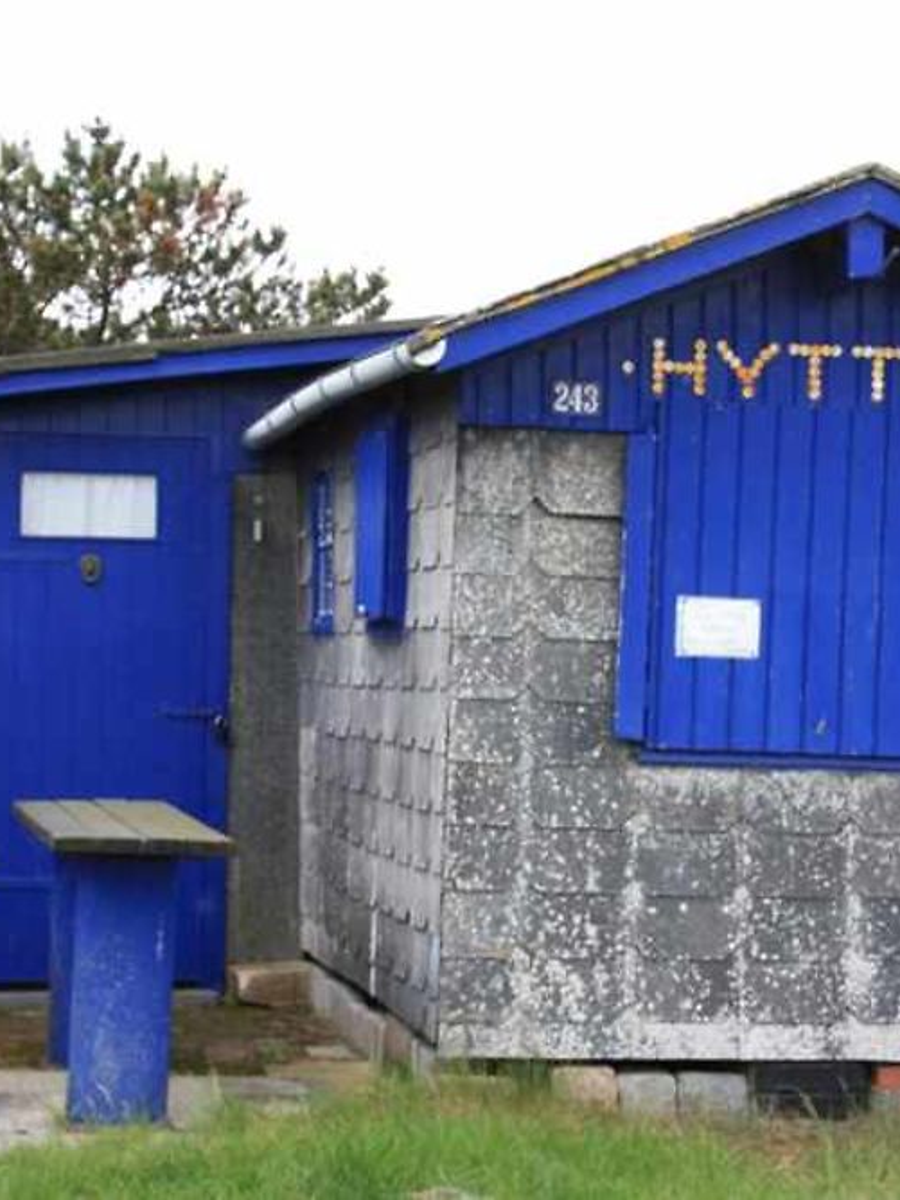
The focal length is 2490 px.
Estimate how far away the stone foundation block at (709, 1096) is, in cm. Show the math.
Edges: (677, 1092), (750, 1095)
Physical size ≈ 25.0 cm
Size in pixels = √((750 − 677)² + (1095 − 1092)²) = 73 px
Depth = focal length × physical size ÷ size in pixels = 2490 × 25.0 ÷ 73 = 852.7 cm
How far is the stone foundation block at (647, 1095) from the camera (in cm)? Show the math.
Edges: (618, 1093), (677, 1093)
Physical size ≈ 19.9 cm
Size in pixels = 677 − 618 = 59 px
Depth = focal length × physical size ÷ size in pixels = 2490 × 19.9 ÷ 59 = 839.8 cm
